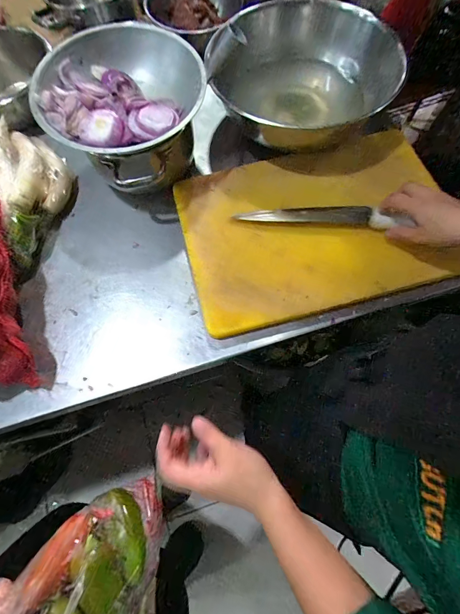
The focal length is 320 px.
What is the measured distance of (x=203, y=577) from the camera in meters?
1.116

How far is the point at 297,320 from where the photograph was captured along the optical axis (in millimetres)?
504

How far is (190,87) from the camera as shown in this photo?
0.491m

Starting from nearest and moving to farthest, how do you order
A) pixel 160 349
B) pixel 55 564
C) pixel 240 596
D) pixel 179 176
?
1. pixel 55 564
2. pixel 160 349
3. pixel 179 176
4. pixel 240 596

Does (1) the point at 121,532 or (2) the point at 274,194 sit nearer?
(1) the point at 121,532

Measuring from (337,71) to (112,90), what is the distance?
47.3cm

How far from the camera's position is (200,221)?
1.783ft

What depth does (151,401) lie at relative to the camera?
18.94 inches

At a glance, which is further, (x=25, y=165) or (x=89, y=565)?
(x=25, y=165)

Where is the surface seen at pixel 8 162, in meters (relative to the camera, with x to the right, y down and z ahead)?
(-0.404, -0.263, 0.541)

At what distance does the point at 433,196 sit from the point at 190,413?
465 mm

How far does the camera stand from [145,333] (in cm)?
50.8

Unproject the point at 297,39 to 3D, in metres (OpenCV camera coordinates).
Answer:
(0.141, -0.560, 0.624)

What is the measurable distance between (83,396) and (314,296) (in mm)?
385

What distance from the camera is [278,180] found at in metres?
0.568

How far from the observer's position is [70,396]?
0.475 metres

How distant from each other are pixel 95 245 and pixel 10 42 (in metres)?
0.491

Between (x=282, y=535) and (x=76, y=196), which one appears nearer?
(x=282, y=535)

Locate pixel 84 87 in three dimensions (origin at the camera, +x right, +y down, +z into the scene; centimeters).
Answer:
(-22.9, -34.6, 46.4)

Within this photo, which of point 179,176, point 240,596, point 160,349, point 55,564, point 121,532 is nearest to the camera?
point 55,564

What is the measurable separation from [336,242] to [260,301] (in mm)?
169

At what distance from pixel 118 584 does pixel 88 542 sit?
0.050 meters

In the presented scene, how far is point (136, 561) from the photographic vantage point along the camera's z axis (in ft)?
1.121
